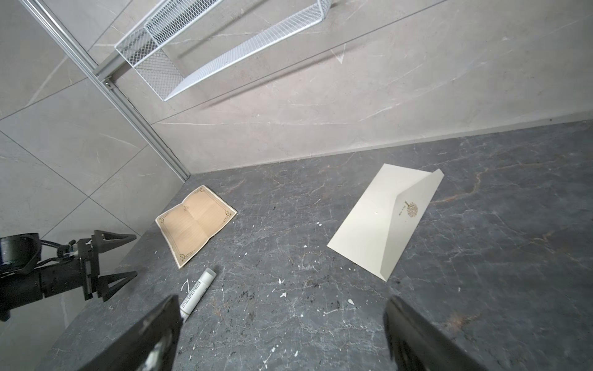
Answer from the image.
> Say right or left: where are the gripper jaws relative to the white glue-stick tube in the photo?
right
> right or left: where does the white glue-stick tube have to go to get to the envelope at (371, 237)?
right
